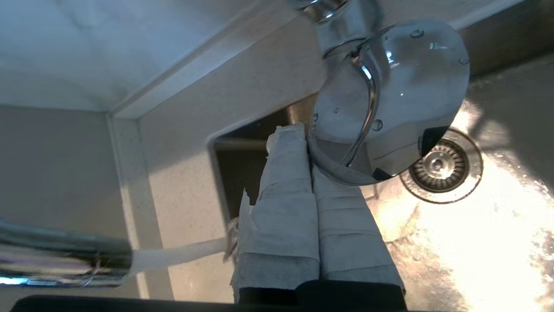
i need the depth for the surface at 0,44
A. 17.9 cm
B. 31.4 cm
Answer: B. 31.4 cm
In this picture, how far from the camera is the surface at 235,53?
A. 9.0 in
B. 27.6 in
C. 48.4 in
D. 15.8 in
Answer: D. 15.8 in
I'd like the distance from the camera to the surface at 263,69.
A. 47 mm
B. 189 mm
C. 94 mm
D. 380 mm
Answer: D. 380 mm
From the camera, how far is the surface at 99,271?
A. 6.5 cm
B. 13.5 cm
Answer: B. 13.5 cm
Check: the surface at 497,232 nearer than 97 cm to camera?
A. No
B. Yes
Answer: B. Yes
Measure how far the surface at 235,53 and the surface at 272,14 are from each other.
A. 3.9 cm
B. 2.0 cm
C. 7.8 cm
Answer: C. 7.8 cm
